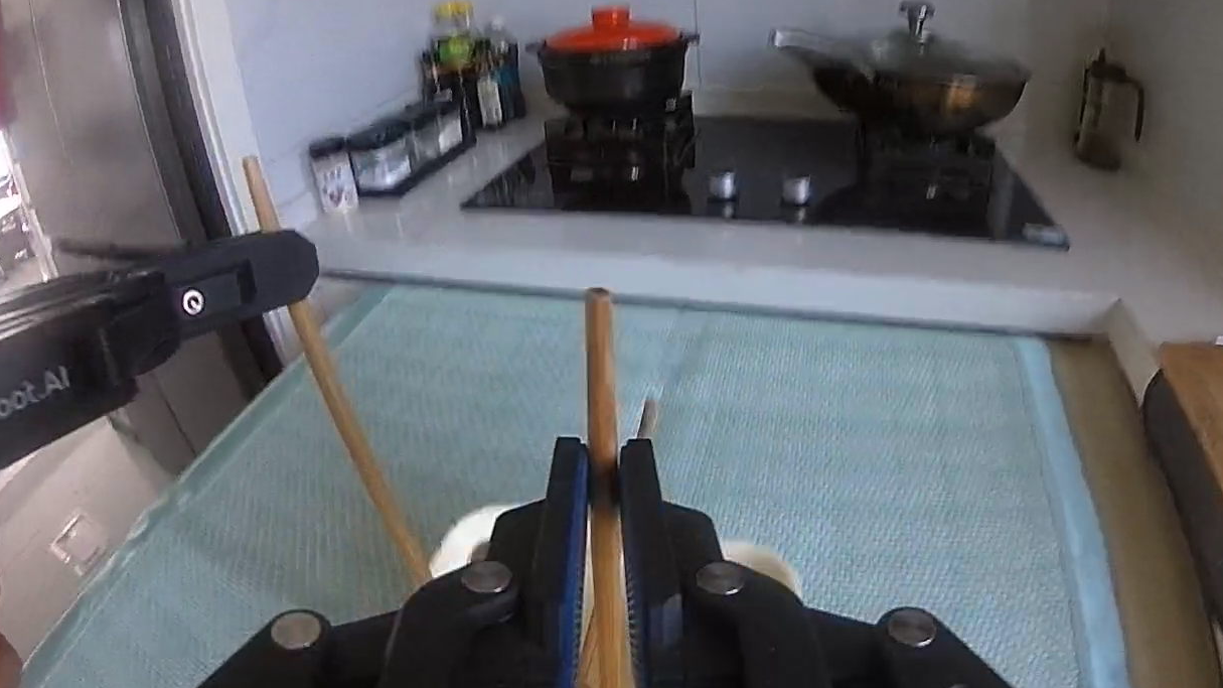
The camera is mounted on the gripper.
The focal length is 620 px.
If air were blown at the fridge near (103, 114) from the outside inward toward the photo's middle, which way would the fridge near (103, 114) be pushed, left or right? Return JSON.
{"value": "right"}
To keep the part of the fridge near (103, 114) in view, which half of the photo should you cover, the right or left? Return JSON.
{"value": "right"}
